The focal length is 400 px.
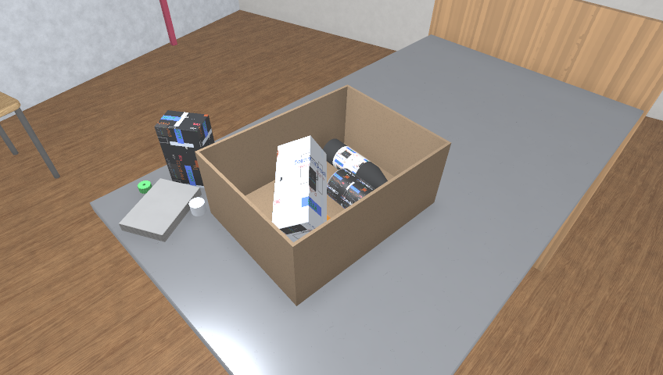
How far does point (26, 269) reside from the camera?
1.74 meters

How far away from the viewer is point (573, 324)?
161.7cm

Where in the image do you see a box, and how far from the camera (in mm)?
(300,187), 718 mm

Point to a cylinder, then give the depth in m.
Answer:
(198, 206), 0.852 m

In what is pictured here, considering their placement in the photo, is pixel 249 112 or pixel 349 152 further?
pixel 249 112

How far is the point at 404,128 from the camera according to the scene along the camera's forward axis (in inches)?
34.32

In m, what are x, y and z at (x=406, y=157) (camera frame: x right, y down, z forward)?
(0.169, -0.068, 0.910)

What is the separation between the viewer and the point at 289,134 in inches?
35.60

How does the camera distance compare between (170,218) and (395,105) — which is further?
(395,105)

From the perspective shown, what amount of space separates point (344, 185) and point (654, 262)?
5.953 feet

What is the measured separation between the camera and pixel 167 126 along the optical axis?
82.4 cm

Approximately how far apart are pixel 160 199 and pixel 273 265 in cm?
32.9

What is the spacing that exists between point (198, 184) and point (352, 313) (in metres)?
0.47

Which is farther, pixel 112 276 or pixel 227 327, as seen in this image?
pixel 112 276

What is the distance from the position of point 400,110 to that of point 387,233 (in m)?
0.50

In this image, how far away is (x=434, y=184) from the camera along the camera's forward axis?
0.86 m

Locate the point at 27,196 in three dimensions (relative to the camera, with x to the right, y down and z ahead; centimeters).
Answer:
(-155.8, 4.6, 205.6)

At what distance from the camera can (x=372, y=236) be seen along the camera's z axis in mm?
780

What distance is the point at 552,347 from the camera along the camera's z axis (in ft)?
5.07
